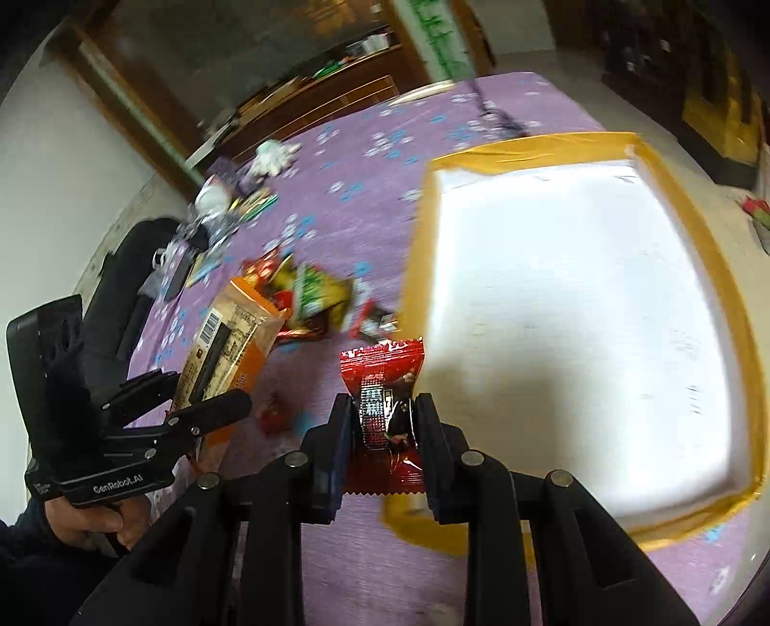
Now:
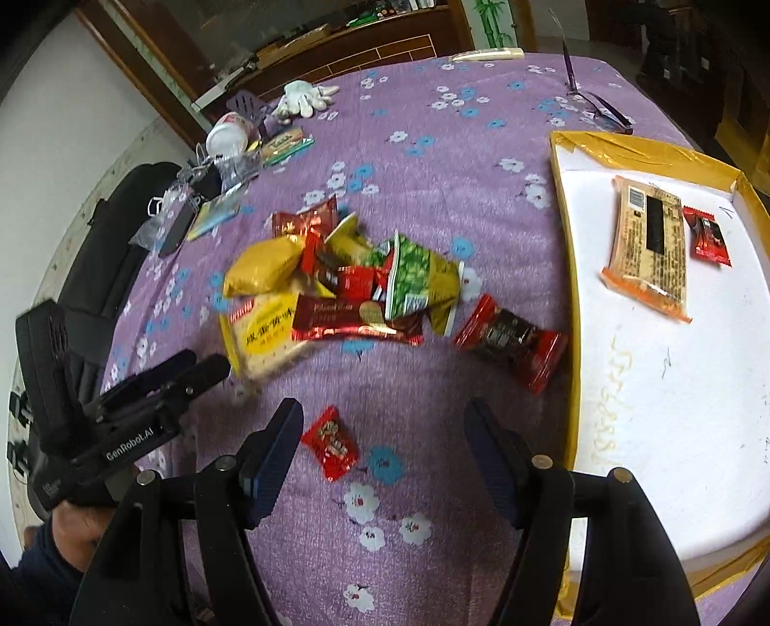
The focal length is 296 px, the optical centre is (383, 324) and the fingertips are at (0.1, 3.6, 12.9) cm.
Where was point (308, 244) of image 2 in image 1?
[259, 282]
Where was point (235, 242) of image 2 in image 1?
[218, 285]
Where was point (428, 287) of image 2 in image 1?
[321, 297]
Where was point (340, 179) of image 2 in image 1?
[291, 229]
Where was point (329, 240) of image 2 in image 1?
[275, 276]
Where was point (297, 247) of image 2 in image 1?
[253, 283]
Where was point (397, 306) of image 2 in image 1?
[301, 312]
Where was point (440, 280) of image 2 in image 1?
[330, 291]
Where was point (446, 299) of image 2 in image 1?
[335, 304]
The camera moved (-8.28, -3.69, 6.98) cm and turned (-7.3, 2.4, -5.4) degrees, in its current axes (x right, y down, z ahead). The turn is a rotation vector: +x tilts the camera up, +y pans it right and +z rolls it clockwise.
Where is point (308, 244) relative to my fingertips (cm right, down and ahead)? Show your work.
In image 1: (259, 282)
Lens distortion: too large to triangulate
Depth by eye ≈ 20.7 cm
Right of the camera ≈ -5.6 cm
Down from the camera ≈ -5.8 cm
Offset = (right, down, depth) − fingertips = (-5.6, -5.8, 20.7) − (0.1, 3.6, 12.9) = (-5.7, -9.4, 7.8) cm
Would closing now pinch that exact spot? no
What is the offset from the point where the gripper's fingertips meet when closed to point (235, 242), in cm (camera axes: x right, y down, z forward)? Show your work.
In image 1: (218, 285)
Lens distortion: too large to triangulate
Depth by eye ≈ 29.1 cm
Right of the camera ≈ -16.6 cm
Down from the camera ≈ -9.1 cm
Offset = (right, down, depth) − fingertips = (-16.6, -9.1, 29.1) − (0.1, 3.6, 12.9) = (-16.7, -12.7, 16.2) cm
Would closing now pinch that exact spot? no
